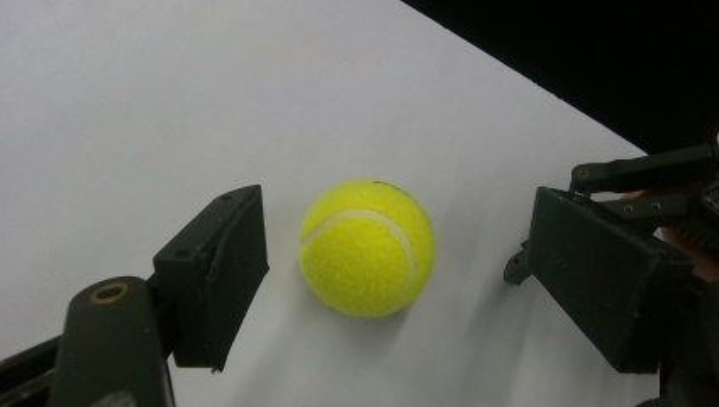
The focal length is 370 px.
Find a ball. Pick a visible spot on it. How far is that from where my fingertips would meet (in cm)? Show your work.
Where the fingertips would meet: at (392, 210), depth ≈ 11.2 cm
Ball: at (367, 248), depth ≈ 15.5 cm
Forward = object depth − fingertip depth = 15.5 − 11.2 = 4.3 cm
Right of the fingertips ≈ -0.7 cm
Down from the fingertips ≈ 1.7 cm
Straight-line distance = √(forward² + right² + down²) = √(4.3² + (-0.7)² + 1.7²) = 4.7 cm
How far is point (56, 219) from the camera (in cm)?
18.0
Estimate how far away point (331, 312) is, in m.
0.20
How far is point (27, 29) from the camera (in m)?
0.22
